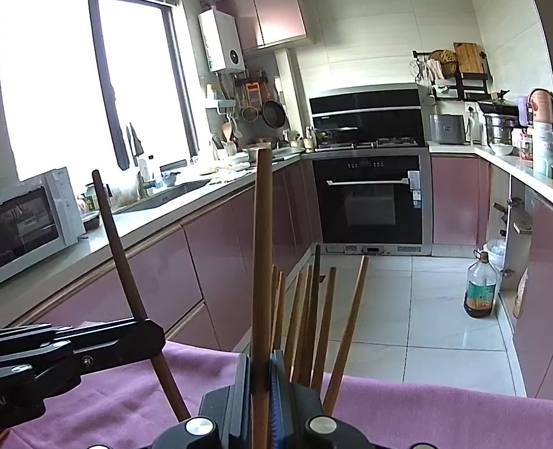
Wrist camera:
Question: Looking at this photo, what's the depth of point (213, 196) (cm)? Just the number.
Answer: 129.8

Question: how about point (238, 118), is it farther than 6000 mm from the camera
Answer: No.

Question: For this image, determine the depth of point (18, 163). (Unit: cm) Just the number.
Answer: 107.5

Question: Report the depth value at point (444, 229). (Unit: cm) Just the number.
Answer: 208.1

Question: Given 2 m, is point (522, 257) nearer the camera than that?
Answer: Yes.

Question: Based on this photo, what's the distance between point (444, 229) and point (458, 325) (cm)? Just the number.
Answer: 84.6

